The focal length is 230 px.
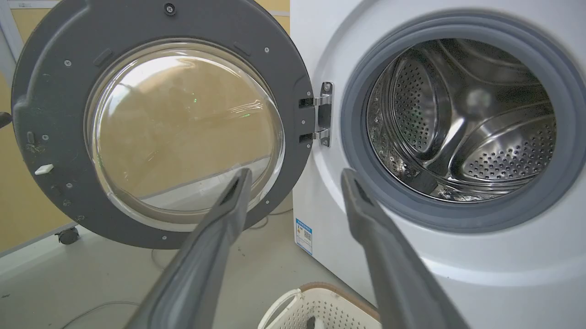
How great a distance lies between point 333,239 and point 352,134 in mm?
289

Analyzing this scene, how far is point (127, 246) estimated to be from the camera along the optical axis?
78.2 centimetres

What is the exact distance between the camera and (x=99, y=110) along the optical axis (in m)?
0.300

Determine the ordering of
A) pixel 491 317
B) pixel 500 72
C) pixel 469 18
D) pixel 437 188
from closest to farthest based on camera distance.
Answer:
pixel 469 18, pixel 491 317, pixel 500 72, pixel 437 188

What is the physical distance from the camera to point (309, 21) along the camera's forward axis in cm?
42.6

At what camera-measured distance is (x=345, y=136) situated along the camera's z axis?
467 mm

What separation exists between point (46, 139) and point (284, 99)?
0.351m

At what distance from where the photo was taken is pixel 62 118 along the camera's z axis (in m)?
0.287

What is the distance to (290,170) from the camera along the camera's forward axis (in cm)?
47.8

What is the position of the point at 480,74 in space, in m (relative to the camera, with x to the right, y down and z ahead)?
(0.470, -0.224, 0.543)

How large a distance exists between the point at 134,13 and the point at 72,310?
2.523ft

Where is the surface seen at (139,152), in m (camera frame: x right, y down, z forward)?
(-0.227, -0.016, 0.331)

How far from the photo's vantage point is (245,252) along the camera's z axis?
29.94 inches

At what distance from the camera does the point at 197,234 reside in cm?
7.6

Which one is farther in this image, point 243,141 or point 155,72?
point 243,141

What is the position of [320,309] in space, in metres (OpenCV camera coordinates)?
(0.064, 0.332, 0.506)

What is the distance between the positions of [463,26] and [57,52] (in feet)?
1.659

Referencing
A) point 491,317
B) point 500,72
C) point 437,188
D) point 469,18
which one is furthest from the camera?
point 437,188

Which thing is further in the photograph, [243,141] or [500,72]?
[500,72]

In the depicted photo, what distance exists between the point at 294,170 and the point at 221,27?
28.9 cm

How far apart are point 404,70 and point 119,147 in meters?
0.768

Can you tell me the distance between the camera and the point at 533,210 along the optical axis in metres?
0.279

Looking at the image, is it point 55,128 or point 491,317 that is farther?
point 491,317
